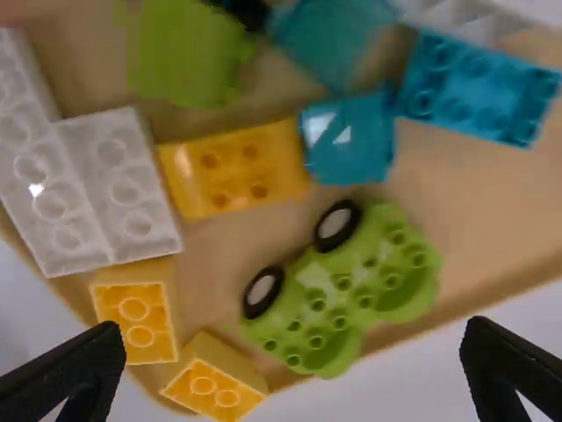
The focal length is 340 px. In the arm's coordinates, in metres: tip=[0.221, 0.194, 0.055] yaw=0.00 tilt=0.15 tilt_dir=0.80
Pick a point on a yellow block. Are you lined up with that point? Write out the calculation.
Yellow block: pixel (244, 169)
Going straight down, the gripper lands at: (271, 223)
Gap right in the picture ~ -0.012 m
Gap up in the picture ~ 0.035 m
Picture right, in the arm's axes = (cos(yaw), sin(yaw)) = (cos(0.00), sin(0.00)) = (1.000, 0.000)
Picture up, in the arm's axes = (-sin(yaw), cos(yaw)) = (0.000, 1.000)
Move = gap right * picture right + gap up * picture up = -0.012 * (1.000, 0.000) + 0.035 * (0.000, 1.000) = (-0.012, 0.035) m
Goal = tip + move = (0.221, 0.194) + (-0.012, 0.035) = (0.209, 0.229) m
Distance to move = sqrt((-0.012)**2 + 0.035**2) = 0.037 m
Lined up (within 0.02 m)? 0.037 >= 0.02, so no
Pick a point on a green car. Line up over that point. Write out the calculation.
Green car: pixel (370, 268)
Going straight down, the gripper lands at: (271, 223)
Gap right in the picture ~ 0.045 m
Gap up in the picture ~ -0.015 m
Picture right, in the arm's axes = (cos(yaw), sin(yaw)) = (cos(0.00), sin(0.00)) = (1.000, 0.000)
Picture up, in the arm's axes = (-sin(yaw), cos(yaw)) = (0.000, 1.000)
Move = gap right * picture right + gap up * picture up = 0.045 * (1.000, 0.000) + (-0.015) * (0.000, 1.000) = (0.045, -0.015) m
Goal = tip + move = (0.221, 0.194) + (0.045, -0.015) = (0.266, 0.179) m
Distance to move = sqrt(0.045**2 + (-0.015)**2) = 0.047 m
Lined up before the move (within 0.02 m)? 0.047 >= 0.02, so no
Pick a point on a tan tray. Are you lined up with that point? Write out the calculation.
Tan tray: pixel (485, 200)
Going straight down, the gripper lands at: (271, 223)
Gap right in the picture ~ 0.116 m
Gap up in the picture ~ 0.009 m
Picture right, in the arm's axes = (cos(yaw), sin(yaw)) = (cos(0.00), sin(0.00)) = (1.000, 0.000)
Picture up, in the arm's axes = (-sin(yaw), cos(yaw)) = (0.000, 1.000)
Move = gap right * picture right + gap up * picture up = 0.116 * (1.000, 0.000) + 0.009 * (0.000, 1.000) = (0.116, 0.009) m
Goal = tip + move = (0.221, 0.194) + (0.116, 0.009) = (0.337, 0.203) m
Distance to move = sqrt(0.116**2 + 0.009**2) = 0.116 m
Lined up (within 0.02 m)? 0.116 >= 0.02, so no
